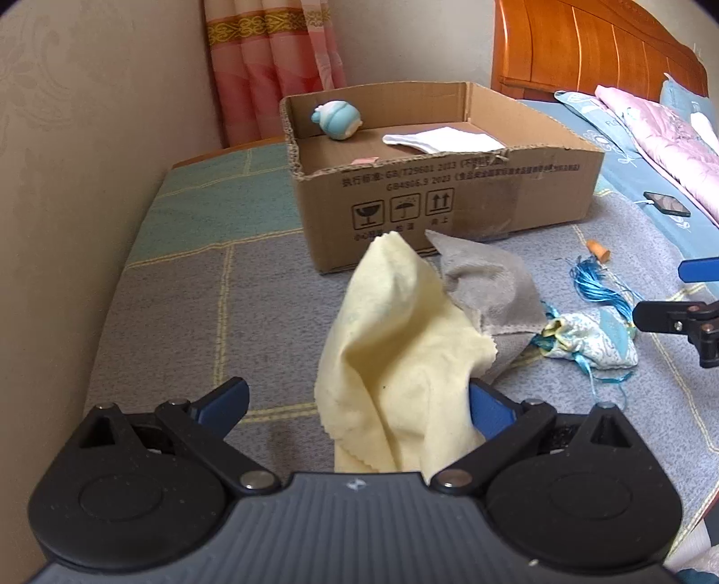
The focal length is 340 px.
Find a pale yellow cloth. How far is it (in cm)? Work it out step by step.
Position in the image: (396, 342)
Opposite edges: (324, 345), (484, 370)
Apparent size = √((484 - 324)² + (370 - 345)²) = 162 px
Real size ≈ 7.3 cm
Depth = focal length · real size / apparent size = 340 · 7.3 / 162 = 15.3 cm
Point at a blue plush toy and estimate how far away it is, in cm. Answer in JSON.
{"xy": [337, 119], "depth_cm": 33.1}
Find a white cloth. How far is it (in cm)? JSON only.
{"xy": [445, 139], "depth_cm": 33.2}
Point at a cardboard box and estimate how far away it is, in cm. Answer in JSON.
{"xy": [450, 198], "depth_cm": 20.6}
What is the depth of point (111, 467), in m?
0.053
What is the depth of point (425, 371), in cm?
14.4
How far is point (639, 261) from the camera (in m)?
0.224
